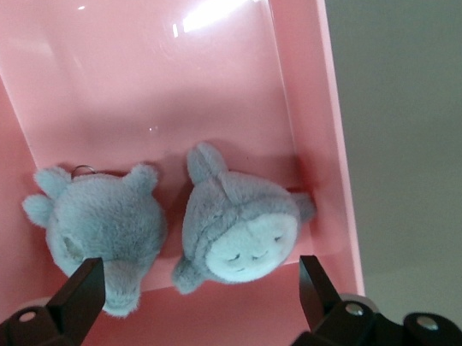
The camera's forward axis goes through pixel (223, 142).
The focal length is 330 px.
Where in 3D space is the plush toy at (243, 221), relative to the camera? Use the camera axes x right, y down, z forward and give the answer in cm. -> (1.3, 5.3, 22.1)
